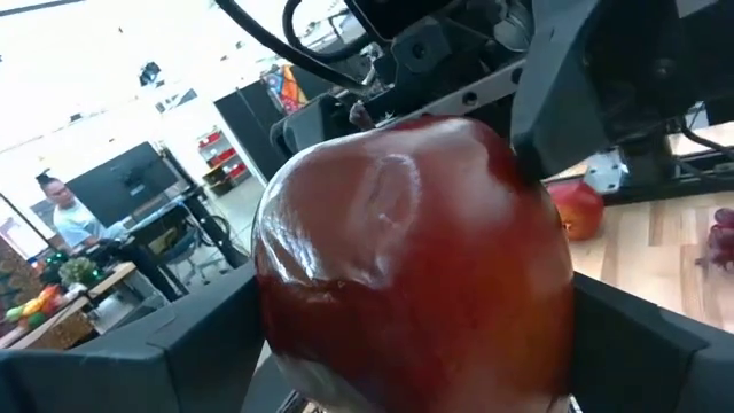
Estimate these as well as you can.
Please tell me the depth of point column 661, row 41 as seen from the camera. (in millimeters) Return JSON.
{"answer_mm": 101}

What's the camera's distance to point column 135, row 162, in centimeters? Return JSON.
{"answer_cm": 290.1}

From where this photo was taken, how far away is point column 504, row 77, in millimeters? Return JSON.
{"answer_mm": 141}

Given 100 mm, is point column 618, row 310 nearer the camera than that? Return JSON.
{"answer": true}

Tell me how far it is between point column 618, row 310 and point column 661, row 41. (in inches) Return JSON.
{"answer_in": 3.1}

